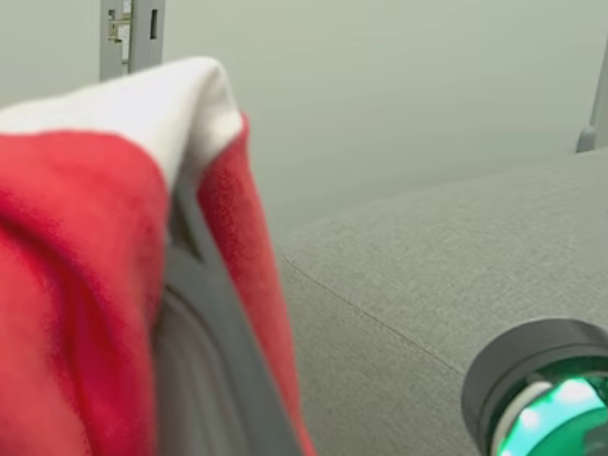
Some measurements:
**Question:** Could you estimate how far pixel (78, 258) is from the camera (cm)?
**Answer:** 6.0

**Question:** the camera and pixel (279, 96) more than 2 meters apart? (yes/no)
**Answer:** no

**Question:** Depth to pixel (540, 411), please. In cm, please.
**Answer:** 18.6

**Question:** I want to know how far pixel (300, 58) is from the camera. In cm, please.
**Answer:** 99.7

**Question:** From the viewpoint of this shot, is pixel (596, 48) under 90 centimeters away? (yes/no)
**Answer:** no

